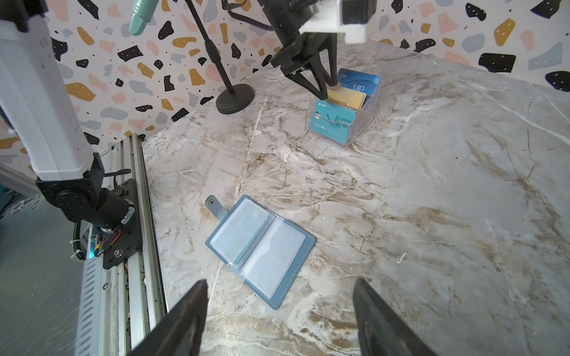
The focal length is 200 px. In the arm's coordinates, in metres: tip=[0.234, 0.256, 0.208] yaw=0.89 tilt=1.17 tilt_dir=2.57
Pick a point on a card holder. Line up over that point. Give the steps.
Card holder: at (260, 246)
Where the gripper would land: (318, 327)
Offset right in the image ≈ -0.073 m
Offset up in the image ≈ 0.095 m
Image right, in the arm's axes = (cos(yaw), sin(yaw)) = (cos(0.89), sin(0.89)) = (0.629, 0.777)
Image up, in the arm's axes = (-sin(yaw), cos(yaw)) = (-0.777, 0.629)
Move = offset right · image right + offset up · image up = -0.073 · (0.629, 0.777) + 0.095 · (-0.777, 0.629) = (-0.120, 0.003) m
New position = tip + move = (0.234, 0.256) + (-0.120, 0.003) = (0.114, 0.259) m
Length of the move = √((-0.120)² + 0.003²) = 0.120 m
Already lined up (within 0.02 m)? 0.120 ≥ 0.02, so no
